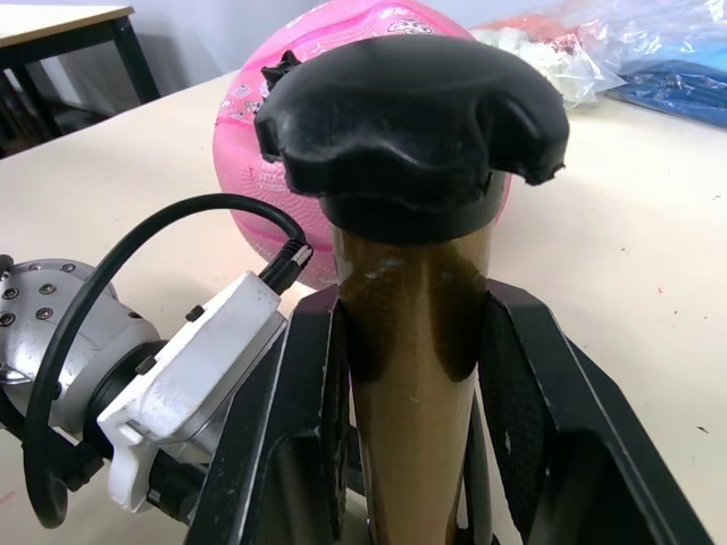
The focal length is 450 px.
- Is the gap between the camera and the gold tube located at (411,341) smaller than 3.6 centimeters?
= No
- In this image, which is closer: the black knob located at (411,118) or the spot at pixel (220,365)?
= black knob located at (411,118)
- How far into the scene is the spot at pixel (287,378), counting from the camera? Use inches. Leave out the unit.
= 2.5
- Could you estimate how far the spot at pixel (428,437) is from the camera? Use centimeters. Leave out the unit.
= 9.8
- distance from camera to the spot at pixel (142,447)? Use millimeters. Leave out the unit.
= 126
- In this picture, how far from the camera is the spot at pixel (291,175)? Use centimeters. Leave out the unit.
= 6.2
